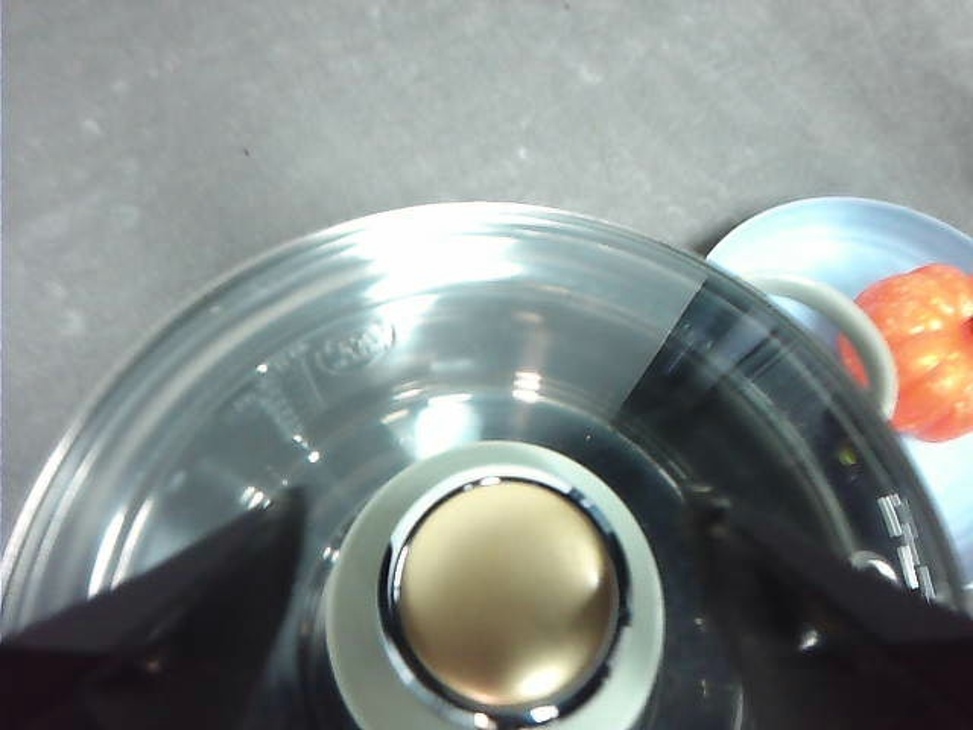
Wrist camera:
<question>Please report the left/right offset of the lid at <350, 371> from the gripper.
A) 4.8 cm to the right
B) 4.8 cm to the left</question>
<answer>B</answer>
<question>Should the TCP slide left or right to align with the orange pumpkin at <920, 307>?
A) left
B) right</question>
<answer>B</answer>
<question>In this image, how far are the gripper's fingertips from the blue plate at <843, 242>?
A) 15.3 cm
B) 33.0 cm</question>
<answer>B</answer>
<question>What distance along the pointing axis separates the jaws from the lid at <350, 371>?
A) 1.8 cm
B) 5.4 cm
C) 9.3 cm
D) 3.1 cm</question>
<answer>C</answer>
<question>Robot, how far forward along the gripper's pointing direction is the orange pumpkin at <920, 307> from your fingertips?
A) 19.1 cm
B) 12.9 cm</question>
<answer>A</answer>
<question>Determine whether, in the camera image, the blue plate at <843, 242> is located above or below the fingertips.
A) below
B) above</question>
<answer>B</answer>
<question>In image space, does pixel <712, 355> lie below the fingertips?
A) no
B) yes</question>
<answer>A</answer>
